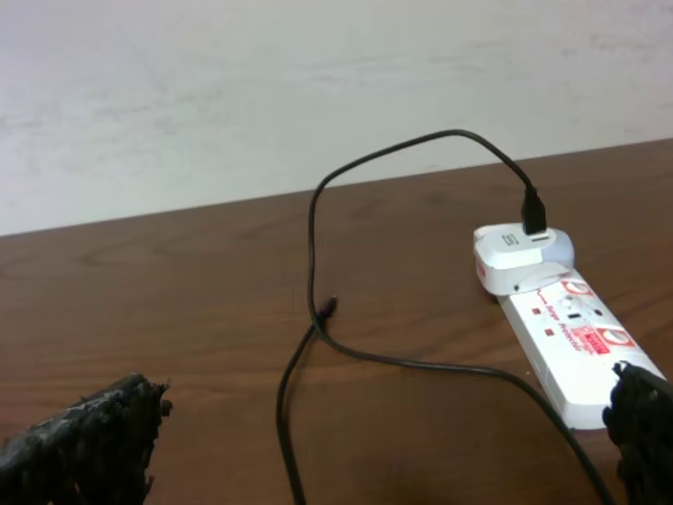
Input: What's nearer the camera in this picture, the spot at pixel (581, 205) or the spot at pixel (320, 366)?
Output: the spot at pixel (320, 366)
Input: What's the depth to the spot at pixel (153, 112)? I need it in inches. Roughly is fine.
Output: about 22 inches
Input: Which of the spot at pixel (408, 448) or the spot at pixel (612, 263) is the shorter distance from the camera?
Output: the spot at pixel (408, 448)
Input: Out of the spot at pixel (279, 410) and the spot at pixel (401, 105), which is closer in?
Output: the spot at pixel (279, 410)
